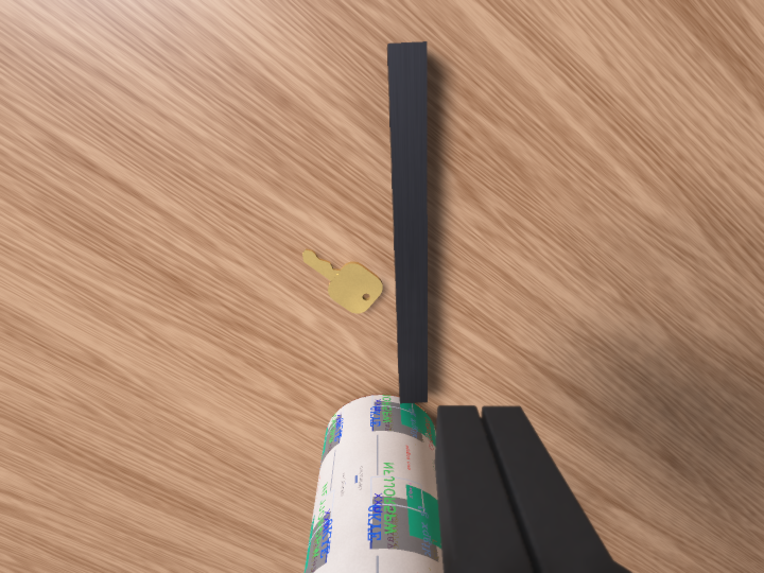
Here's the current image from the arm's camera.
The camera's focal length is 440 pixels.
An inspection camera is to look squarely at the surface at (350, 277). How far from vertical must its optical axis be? Around 0°.
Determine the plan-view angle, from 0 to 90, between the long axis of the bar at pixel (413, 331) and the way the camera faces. Around 1°.
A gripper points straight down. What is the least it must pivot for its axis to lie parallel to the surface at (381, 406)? Around 0°.
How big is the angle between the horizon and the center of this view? Around 66°.
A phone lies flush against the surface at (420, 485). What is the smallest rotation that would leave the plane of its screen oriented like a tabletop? Around 90°.
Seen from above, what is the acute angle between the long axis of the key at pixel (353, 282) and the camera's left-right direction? Around 39°.
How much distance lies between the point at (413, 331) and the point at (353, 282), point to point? Around 3.9 centimeters.
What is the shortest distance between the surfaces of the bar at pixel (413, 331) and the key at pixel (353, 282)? Around 0.6 centimeters.
